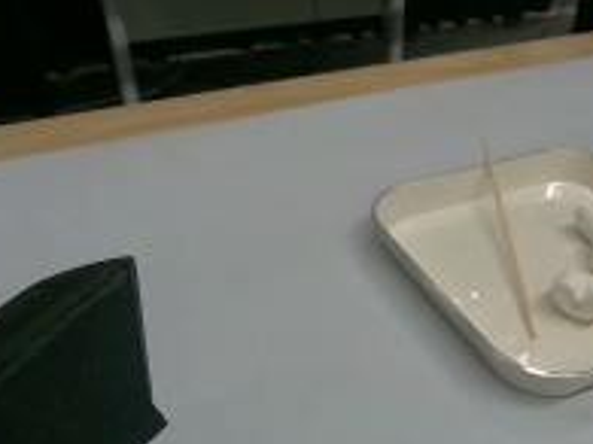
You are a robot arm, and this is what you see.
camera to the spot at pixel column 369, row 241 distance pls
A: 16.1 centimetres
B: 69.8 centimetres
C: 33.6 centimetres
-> C
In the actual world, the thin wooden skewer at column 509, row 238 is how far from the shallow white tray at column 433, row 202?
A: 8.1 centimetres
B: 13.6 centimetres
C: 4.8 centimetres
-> C
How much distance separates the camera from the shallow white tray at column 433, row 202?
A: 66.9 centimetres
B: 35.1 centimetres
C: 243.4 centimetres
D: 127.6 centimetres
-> B
